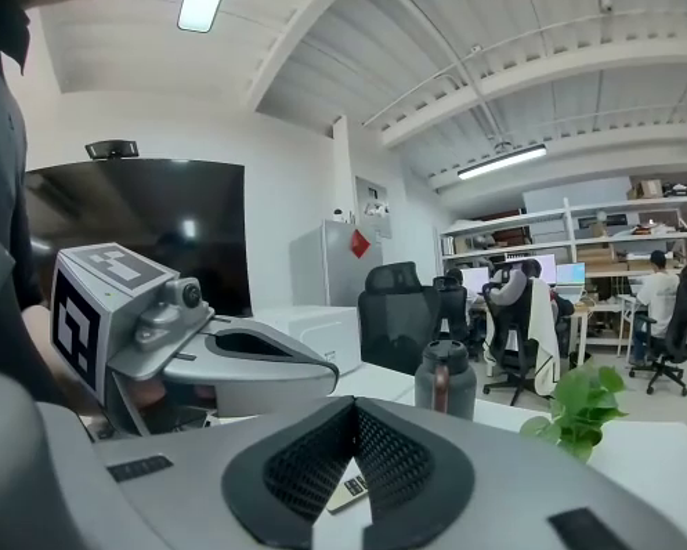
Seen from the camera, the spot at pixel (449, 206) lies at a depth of 3.60m.
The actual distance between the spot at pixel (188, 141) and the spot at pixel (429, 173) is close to 3.30m.
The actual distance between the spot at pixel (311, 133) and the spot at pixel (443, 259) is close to 2.53m.
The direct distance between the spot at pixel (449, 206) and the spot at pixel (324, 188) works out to 2.77m.
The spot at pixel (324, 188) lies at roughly 1.96m from the camera.
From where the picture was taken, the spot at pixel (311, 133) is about 1.94m away.
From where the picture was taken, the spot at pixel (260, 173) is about 1.60m away.
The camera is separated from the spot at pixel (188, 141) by 1.25m.
